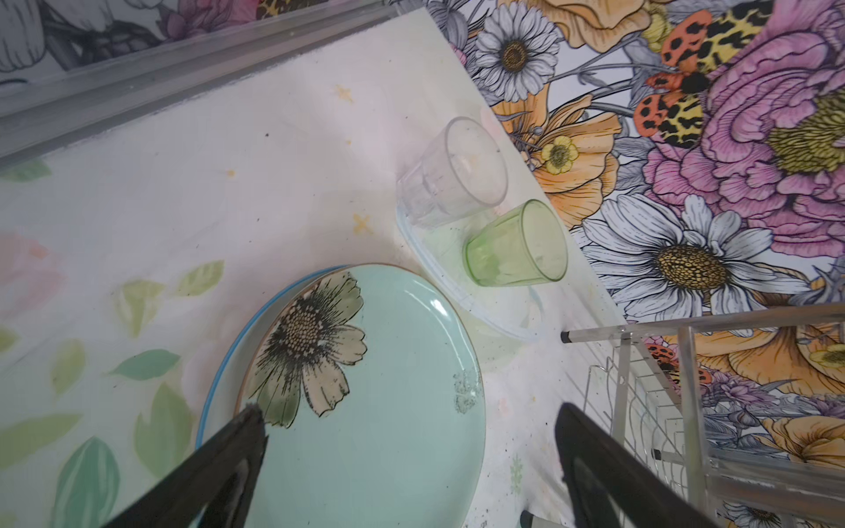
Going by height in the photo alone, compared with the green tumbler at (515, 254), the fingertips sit lower.
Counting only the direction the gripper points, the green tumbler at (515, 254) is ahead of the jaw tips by 20 cm.
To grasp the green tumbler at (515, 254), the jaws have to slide right.
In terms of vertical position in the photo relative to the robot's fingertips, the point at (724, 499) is further down.
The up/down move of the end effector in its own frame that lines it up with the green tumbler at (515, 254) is 4 cm down.
